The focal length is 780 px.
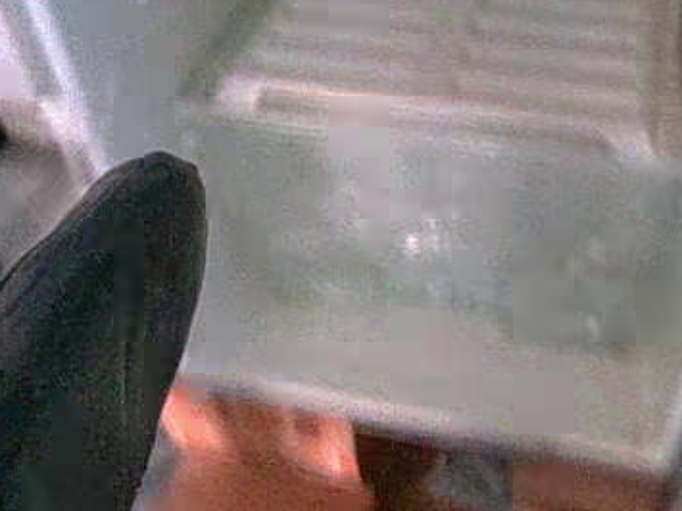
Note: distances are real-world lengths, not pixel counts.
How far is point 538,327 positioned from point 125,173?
60.2 centimetres

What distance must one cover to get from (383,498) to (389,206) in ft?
1.160

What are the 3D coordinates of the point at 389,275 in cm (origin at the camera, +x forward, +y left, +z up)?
(68.2, -4.3, -1.7)

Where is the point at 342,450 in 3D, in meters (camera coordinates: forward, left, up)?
(0.756, -0.003, -0.184)

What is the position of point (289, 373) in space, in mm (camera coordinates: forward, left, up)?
(673, 43, -99)

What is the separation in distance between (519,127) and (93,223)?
442 mm

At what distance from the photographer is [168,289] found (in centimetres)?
8.8

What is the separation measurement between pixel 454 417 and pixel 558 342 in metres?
0.111

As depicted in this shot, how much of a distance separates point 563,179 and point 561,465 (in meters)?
0.257

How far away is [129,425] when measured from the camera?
8.0 cm

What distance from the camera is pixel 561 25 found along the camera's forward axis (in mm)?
545

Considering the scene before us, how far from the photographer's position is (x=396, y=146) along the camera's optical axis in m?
0.549

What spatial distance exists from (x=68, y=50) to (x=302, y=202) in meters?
0.249

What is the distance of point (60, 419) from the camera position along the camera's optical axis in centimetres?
6.7

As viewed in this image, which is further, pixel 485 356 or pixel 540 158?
pixel 485 356

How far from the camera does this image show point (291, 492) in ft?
2.606

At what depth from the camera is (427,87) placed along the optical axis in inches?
20.20

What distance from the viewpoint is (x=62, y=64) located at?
0.448m

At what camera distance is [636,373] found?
62.9 centimetres
